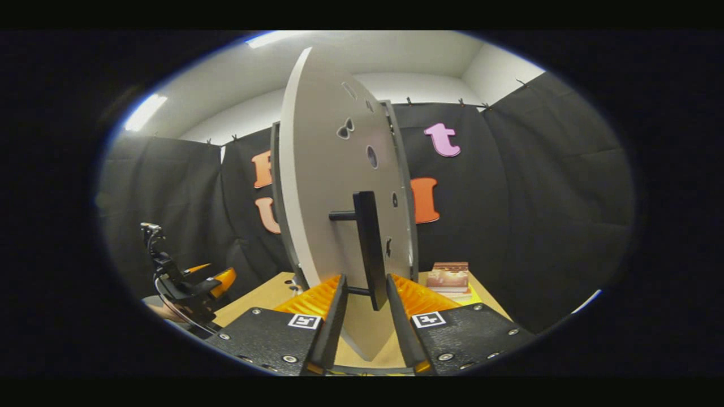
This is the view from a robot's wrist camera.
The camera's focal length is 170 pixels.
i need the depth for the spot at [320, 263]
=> 138mm
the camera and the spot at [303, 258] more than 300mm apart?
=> no
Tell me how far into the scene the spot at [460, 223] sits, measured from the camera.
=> 889mm
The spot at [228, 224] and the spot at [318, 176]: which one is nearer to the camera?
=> the spot at [318, 176]
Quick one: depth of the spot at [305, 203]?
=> 131mm
